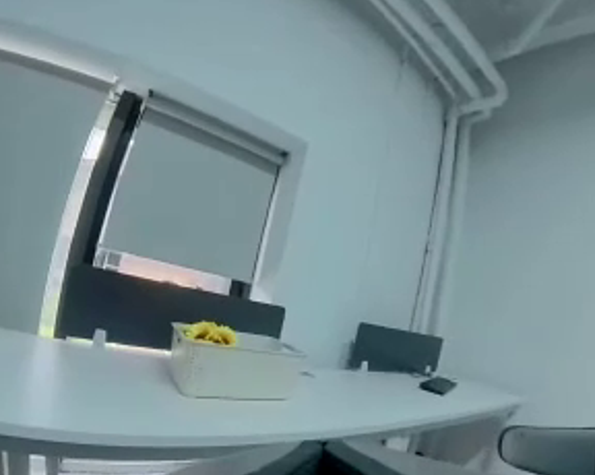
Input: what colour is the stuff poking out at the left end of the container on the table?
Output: bright yellow
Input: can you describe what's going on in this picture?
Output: it's a tilted view of a room with pale walls, a long white table and a window with its blind mostly down. a light-coloured basket with something yellow in it sits on the table, with dark panels along the back edge and a small dark object further right. white pipes run up the wall and along the ceiling.
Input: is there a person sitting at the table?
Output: no, nobody's sitting there.
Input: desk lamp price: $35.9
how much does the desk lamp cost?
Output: $35.9
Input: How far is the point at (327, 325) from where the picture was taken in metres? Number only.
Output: 1.48
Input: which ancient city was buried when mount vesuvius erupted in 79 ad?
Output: pompeii
